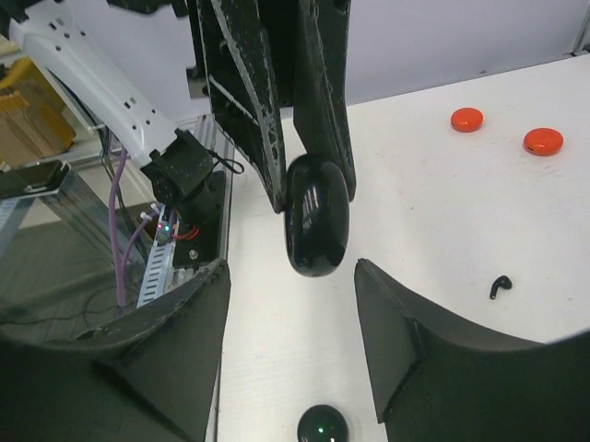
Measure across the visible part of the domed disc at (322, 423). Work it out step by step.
Actual size ≈ 4.5 cm
Edges: (299, 423), (346, 423)
Size in the image = 346 - 299 = 47 px
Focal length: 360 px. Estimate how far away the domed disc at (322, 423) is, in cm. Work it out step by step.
Depth = focal length × actual size / size in the image = 360 × 4.5 / 47 = 34.5 cm
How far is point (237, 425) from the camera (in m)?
0.37
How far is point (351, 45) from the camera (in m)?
0.71
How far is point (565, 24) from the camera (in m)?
0.70
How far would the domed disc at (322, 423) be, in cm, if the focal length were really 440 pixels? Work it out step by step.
Depth = focal length × actual size / size in the image = 440 × 4.5 / 47 = 42.1 cm
